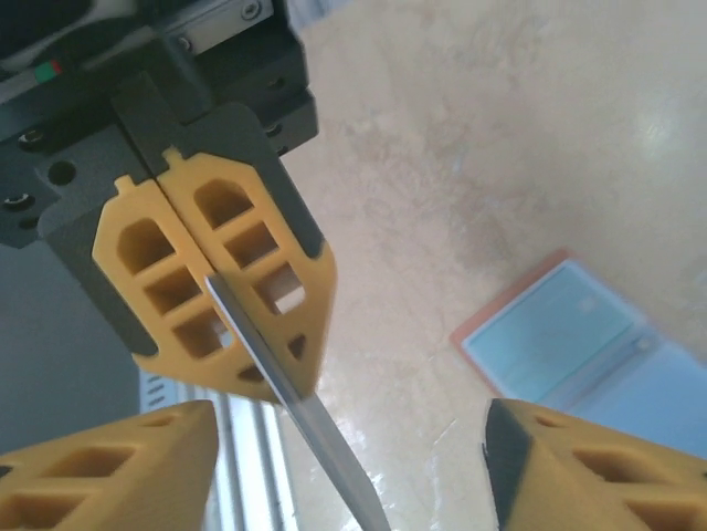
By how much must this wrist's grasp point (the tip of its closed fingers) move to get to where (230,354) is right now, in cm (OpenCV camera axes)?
(-2.9, -1.2, 0.8)

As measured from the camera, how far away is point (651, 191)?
30.5cm

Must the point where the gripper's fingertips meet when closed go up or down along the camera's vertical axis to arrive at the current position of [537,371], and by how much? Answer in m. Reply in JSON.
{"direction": "down", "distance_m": 0.034}

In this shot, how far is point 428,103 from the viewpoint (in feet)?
1.402

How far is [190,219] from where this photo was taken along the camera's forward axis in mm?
97

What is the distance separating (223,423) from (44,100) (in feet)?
1.010

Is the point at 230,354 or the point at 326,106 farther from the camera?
the point at 326,106

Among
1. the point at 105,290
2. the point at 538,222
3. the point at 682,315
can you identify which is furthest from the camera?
the point at 538,222

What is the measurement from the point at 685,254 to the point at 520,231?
0.103 metres

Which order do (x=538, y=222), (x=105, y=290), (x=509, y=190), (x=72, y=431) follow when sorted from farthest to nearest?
(x=72, y=431), (x=509, y=190), (x=538, y=222), (x=105, y=290)

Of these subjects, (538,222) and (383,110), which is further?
(383,110)

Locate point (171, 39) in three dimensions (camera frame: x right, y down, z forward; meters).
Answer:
(-0.042, -0.052, 0.100)

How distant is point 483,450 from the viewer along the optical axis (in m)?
0.270

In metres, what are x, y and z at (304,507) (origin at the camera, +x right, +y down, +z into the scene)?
(-0.032, 0.168, 0.297)

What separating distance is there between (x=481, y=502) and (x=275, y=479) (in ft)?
0.471

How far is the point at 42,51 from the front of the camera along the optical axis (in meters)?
0.097

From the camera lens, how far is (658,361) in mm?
254

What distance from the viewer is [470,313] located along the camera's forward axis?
315 millimetres

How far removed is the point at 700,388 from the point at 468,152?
0.237 metres

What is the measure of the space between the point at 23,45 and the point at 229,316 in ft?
0.250

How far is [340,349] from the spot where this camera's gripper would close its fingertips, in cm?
25.0

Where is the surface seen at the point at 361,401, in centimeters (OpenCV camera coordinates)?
(0.8, 10.0, 31.6)

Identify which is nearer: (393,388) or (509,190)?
(393,388)

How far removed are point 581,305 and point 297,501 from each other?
9.15 inches

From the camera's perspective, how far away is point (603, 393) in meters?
0.256

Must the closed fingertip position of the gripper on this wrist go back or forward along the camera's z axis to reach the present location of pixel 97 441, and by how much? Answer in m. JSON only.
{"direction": "back", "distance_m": 0.022}

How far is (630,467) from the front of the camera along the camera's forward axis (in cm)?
7.0
